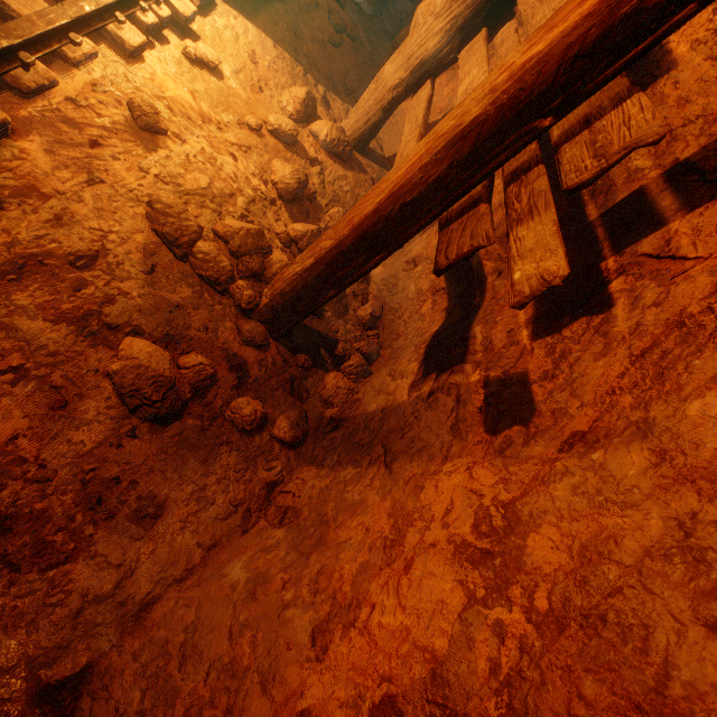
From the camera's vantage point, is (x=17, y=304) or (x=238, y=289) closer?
(x=17, y=304)

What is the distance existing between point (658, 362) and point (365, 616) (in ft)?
3.87

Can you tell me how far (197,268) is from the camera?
2.01 m

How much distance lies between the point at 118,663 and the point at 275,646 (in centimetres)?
64

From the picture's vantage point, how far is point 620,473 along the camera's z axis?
998 mm

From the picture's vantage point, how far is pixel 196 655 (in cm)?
119

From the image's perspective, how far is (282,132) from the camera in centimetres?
313

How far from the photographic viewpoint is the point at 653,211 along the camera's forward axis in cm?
144

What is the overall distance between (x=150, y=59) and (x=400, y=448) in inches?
124

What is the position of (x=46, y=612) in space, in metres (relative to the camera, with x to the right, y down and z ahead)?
(-1.14, 0.93, 1.31)

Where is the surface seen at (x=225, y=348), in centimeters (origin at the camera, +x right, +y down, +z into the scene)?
(-77, -6, 209)

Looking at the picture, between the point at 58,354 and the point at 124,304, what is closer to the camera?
the point at 58,354

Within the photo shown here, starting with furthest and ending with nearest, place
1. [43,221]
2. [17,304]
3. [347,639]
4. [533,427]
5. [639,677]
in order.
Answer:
1. [43,221]
2. [17,304]
3. [533,427]
4. [347,639]
5. [639,677]

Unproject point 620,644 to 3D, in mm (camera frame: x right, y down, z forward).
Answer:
(538, 589, 738)

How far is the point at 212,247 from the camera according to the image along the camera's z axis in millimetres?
2055

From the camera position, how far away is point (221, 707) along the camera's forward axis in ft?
3.39

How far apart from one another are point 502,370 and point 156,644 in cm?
172

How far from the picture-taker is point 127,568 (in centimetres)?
147

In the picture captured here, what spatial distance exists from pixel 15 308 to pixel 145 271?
552mm

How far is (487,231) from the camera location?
1269 mm

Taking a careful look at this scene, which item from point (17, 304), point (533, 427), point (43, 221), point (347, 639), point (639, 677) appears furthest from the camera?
point (43, 221)

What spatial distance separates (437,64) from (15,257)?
135 inches

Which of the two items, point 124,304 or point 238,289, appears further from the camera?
point 238,289
